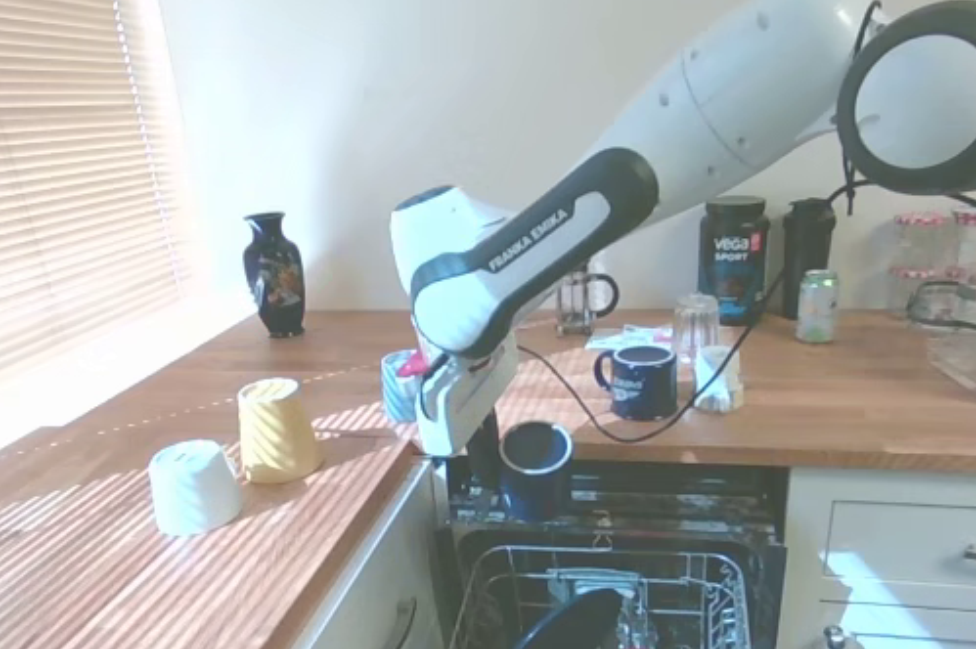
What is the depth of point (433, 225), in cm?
75.4
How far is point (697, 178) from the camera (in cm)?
58.2
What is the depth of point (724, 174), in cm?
58.4
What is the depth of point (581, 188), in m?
0.589
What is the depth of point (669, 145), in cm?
57.2
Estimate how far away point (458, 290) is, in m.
0.661
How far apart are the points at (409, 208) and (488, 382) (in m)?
0.222
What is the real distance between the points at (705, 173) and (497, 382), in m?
0.387
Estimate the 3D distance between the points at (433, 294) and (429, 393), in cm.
14.4
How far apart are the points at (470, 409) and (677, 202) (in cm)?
33.9
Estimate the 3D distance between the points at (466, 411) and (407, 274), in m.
0.159
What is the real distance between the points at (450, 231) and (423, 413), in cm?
18.4
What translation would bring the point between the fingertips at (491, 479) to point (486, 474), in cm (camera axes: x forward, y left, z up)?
-1.6, 0.7, 0.9
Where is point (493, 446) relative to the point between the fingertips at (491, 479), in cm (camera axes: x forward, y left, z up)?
-2.4, -0.2, 4.2
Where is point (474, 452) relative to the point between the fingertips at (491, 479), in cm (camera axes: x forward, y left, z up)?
-3.5, 2.1, 3.5
